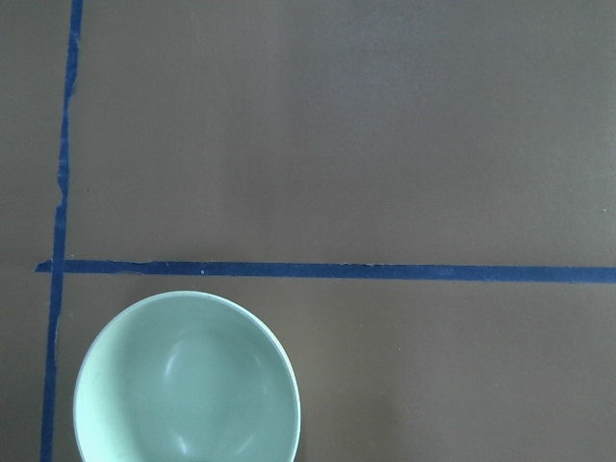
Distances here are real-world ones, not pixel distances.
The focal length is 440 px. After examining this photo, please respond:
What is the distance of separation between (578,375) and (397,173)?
172 millimetres

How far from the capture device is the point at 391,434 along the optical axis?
292 mm

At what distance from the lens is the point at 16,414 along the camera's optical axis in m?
0.328

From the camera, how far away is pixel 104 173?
335 millimetres

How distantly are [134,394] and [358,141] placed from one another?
23.1 cm

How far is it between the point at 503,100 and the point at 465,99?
25 millimetres

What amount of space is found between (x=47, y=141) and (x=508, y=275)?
1.150 ft

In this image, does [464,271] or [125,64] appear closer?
[464,271]

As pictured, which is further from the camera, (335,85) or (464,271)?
(335,85)

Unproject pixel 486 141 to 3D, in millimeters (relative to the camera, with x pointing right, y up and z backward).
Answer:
(119, 59, -299)

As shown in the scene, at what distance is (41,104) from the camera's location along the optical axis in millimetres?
347

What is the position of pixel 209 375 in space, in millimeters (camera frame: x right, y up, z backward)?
(-68, -100, -305)

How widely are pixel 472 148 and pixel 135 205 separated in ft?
0.797

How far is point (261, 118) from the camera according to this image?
1.055ft

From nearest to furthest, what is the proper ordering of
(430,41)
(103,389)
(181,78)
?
(103,389) → (430,41) → (181,78)

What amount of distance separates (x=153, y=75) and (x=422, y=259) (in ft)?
0.785

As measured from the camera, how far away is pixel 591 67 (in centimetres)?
29.3

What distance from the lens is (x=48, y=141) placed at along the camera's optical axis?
343mm

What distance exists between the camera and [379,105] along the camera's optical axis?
0.311 metres

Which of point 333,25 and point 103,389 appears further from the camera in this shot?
point 333,25

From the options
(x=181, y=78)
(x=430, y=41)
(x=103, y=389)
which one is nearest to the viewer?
(x=103, y=389)

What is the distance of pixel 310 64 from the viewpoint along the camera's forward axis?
1.049 feet

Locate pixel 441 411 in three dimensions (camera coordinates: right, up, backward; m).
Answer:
(0.086, -0.118, -0.289)
